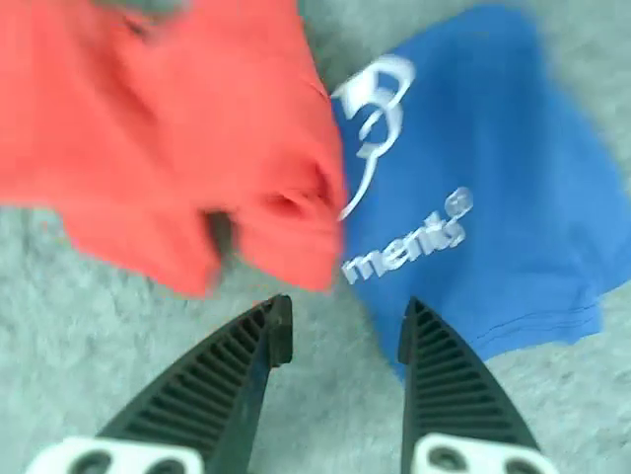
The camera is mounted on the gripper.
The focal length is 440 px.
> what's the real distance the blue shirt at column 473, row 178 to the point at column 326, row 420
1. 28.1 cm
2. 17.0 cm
2
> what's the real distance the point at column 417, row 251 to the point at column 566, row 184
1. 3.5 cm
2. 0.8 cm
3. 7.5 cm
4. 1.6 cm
3
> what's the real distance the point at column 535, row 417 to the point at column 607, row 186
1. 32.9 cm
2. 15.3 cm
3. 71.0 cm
2
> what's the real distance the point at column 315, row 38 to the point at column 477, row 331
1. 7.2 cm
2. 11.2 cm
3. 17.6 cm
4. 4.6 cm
3
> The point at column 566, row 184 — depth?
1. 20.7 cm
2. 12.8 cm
1
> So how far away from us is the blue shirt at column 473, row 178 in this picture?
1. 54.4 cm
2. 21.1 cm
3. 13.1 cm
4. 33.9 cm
2
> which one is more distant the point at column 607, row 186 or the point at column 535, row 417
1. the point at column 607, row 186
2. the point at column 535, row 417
2
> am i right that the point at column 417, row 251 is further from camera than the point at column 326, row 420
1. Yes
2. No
2
